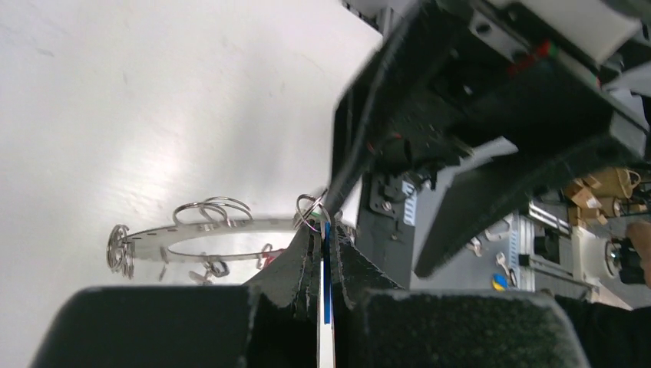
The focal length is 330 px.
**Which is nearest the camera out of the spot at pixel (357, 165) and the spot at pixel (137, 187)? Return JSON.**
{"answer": "spot at pixel (357, 165)"}

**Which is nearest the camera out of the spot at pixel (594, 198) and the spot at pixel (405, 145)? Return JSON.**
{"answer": "spot at pixel (405, 145)"}

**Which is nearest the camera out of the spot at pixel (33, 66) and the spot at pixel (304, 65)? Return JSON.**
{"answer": "spot at pixel (33, 66)"}

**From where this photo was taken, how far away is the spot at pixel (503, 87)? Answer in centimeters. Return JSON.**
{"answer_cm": 15.5}

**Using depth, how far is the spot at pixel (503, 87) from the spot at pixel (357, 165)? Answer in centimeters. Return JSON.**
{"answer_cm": 7.8}

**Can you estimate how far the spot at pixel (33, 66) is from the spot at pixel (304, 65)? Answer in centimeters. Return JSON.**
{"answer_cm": 31.9}

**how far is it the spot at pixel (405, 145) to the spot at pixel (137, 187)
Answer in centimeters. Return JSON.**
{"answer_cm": 36.4}

